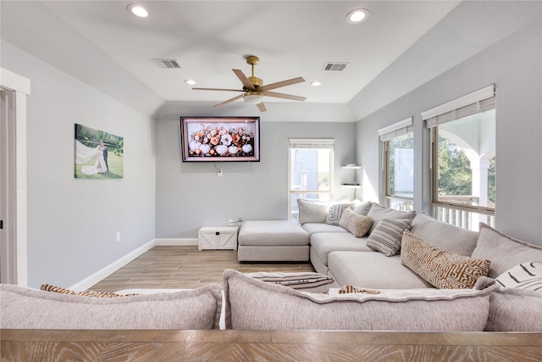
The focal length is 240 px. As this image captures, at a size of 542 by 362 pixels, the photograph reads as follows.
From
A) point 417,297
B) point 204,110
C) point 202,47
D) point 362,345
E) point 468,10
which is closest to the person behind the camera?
point 362,345

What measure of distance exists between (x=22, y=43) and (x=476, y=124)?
13.4 feet

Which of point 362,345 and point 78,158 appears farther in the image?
point 78,158

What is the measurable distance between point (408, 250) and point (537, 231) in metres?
0.81

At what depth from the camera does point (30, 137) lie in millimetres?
2076

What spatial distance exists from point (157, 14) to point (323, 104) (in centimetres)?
313

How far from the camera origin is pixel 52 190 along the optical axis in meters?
2.31

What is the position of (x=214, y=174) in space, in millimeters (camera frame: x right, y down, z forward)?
(-1109, -133, 4652)

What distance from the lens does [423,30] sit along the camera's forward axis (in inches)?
83.4

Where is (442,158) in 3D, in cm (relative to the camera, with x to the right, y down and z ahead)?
(194, -25, 267)

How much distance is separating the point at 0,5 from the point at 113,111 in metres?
1.63

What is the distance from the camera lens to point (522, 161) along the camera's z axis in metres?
1.71

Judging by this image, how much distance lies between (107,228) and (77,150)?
1.11m

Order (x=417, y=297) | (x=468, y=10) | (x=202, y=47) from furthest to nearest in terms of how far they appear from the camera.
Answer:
(x=202, y=47) → (x=468, y=10) → (x=417, y=297)

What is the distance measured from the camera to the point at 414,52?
2.44 metres

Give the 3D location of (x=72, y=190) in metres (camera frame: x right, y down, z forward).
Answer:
(-2.13, 0.10, 2.54)

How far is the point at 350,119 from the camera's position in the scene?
472 cm

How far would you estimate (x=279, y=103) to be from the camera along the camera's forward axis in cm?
432

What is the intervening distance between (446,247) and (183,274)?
3.03 m

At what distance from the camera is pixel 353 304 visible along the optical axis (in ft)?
2.47

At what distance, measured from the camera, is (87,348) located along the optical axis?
0.57 metres

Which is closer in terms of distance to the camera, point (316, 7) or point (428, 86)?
point (316, 7)

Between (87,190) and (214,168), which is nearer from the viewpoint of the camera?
(87,190)
